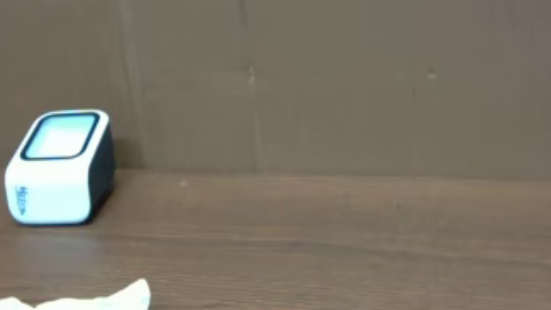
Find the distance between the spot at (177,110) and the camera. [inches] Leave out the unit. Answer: 25.7
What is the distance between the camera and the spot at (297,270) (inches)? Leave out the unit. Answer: 17.9
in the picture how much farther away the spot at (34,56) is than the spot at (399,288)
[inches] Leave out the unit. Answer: 9.7
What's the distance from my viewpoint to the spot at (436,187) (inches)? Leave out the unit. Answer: 23.0
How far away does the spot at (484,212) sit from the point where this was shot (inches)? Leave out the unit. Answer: 20.8
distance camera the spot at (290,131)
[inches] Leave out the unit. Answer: 24.8
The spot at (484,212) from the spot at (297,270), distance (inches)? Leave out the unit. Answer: 7.8
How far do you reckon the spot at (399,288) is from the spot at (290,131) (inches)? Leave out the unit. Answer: 10.1
